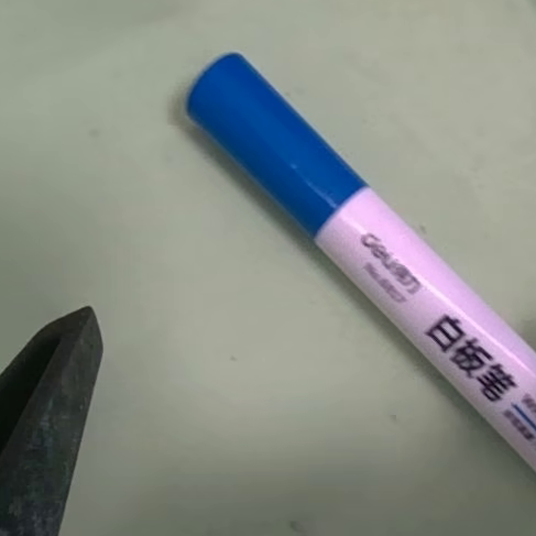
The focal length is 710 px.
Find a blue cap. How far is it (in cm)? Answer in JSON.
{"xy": [237, 107], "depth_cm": 13.7}
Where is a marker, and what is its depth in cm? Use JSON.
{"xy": [525, 401], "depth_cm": 13.2}
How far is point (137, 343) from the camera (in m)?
0.149
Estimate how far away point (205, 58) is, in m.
0.154
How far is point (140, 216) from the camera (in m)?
0.151
